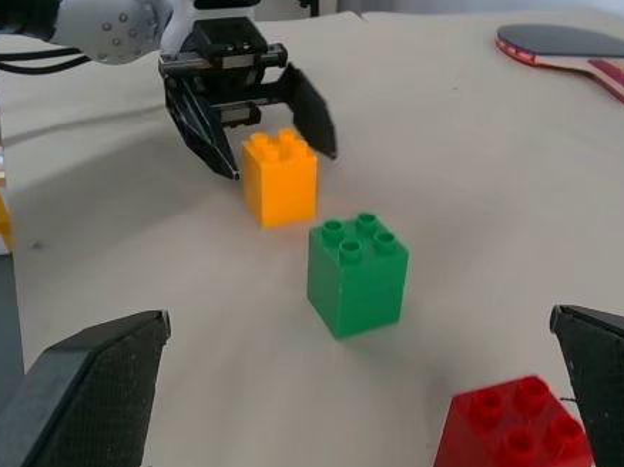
[request] Grasp planning: width of the yellow-orange cube seen at column 281, row 165?
[reply] ~1.5 inches
[request] Any idea how wide the small green studded plastic brick seen at column 356, row 261 is?
[reply] ~1.7 inches
[request] Could you estimate how far the yellow-orange cube seen at column 281, row 165 is from the camera?
[reply] ~11.4 inches
